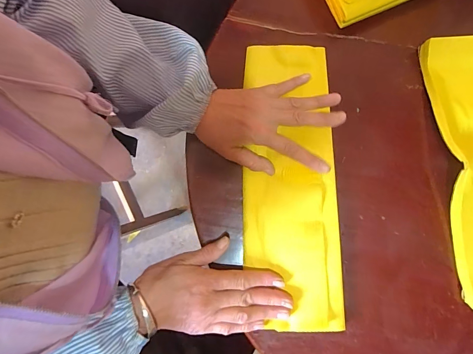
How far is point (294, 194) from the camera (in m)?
0.383
